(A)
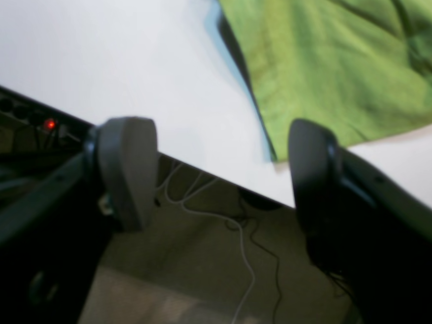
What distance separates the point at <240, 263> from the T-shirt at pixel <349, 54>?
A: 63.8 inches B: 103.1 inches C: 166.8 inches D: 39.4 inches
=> D
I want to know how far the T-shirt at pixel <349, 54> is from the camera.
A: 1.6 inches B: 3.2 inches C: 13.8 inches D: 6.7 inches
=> D
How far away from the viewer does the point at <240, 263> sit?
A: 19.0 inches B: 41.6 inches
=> B
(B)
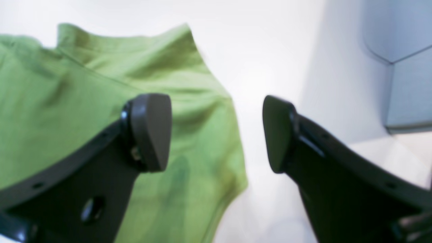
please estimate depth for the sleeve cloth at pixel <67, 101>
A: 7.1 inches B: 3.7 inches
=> A
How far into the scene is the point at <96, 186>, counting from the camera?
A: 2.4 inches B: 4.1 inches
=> A
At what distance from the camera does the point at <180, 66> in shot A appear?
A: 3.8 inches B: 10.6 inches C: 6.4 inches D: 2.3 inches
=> C
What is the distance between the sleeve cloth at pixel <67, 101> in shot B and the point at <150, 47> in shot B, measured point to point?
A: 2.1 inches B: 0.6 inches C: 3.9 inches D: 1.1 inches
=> C
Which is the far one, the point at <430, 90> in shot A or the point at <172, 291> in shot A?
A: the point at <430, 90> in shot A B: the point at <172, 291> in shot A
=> B
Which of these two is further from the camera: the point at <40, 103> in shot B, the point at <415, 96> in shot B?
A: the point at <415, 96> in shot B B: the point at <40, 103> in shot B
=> A
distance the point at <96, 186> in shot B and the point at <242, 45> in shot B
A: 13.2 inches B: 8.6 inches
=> B
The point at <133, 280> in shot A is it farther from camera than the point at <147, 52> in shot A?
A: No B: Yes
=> B
